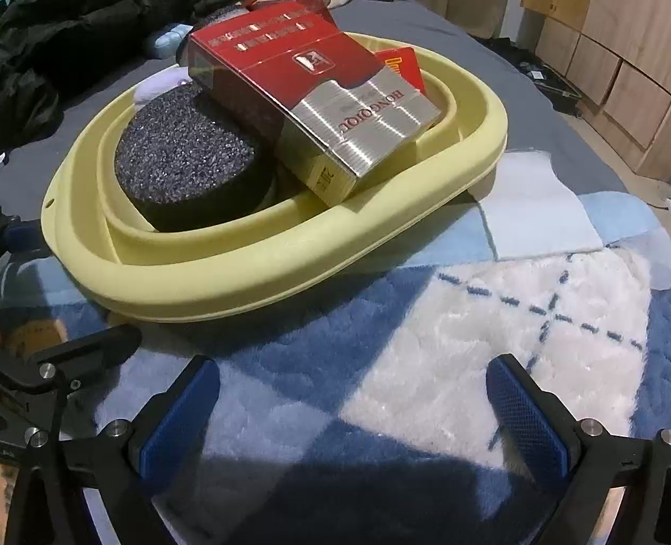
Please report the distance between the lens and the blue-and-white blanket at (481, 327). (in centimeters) 12.3 cm.
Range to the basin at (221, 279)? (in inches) 3.6 in.
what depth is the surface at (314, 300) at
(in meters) 0.131 m.
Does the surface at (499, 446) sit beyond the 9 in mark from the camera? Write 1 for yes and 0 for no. 0
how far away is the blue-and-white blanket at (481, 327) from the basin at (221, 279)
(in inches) 3.9 in.
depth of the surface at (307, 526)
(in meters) 0.085 m.
